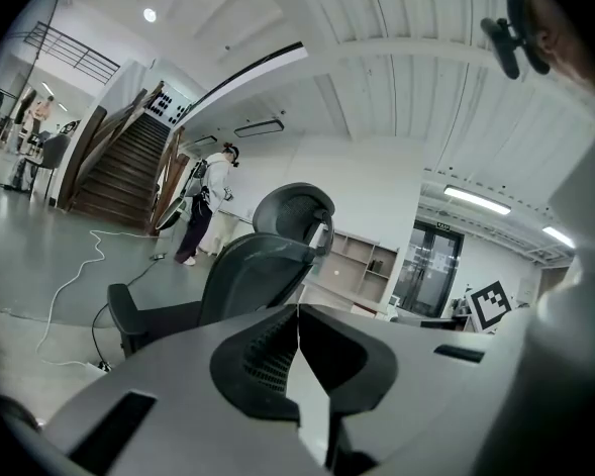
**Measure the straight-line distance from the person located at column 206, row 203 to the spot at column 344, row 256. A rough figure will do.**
around 163 centimetres

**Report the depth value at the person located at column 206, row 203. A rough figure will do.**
around 143 centimetres

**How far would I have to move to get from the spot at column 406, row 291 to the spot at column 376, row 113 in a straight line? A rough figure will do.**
around 403 centimetres

